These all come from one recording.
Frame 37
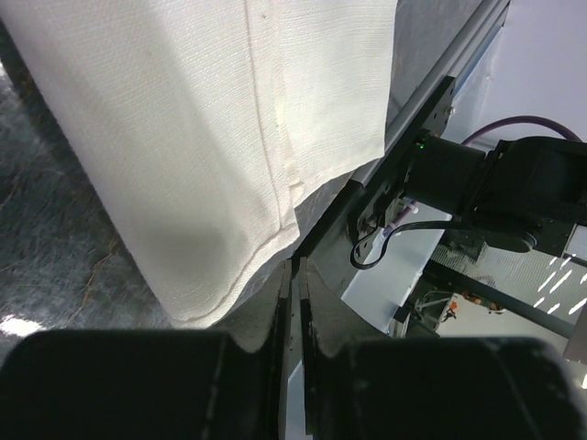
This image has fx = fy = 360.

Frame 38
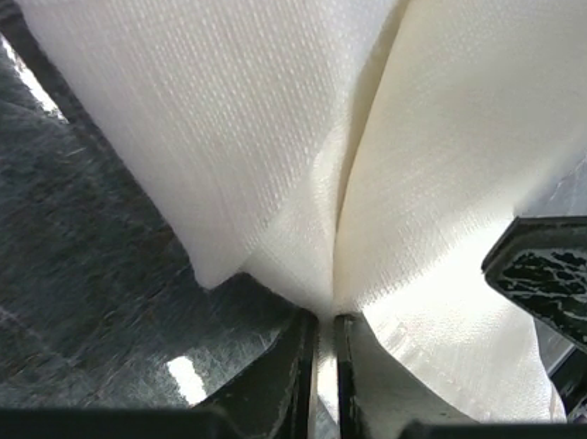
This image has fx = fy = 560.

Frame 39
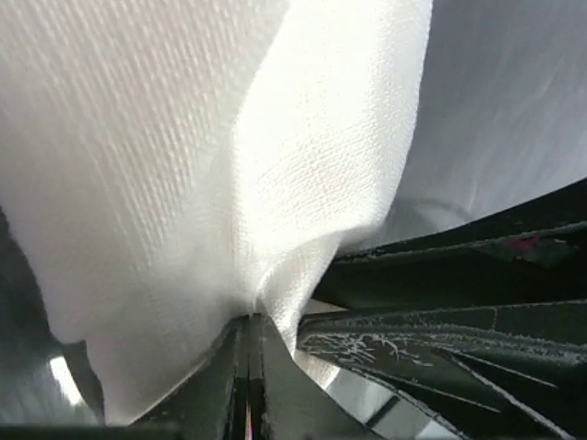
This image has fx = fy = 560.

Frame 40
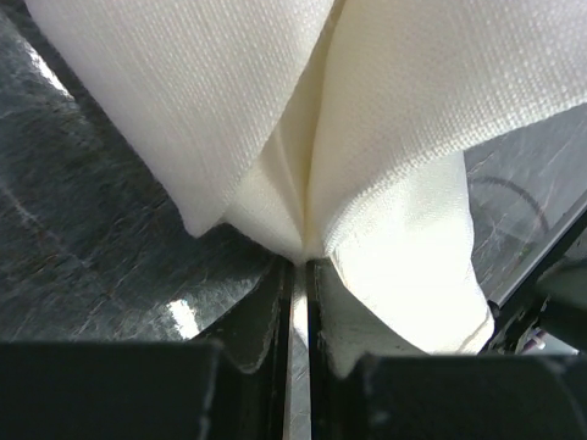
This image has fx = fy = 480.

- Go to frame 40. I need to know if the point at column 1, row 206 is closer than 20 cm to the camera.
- yes
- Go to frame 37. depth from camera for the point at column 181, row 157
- around 11.3 cm
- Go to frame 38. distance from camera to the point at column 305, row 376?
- around 10.3 cm
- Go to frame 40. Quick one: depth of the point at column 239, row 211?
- around 11.3 cm
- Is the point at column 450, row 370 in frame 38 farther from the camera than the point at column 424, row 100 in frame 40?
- yes
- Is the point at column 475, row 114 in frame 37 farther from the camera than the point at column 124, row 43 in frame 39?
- yes
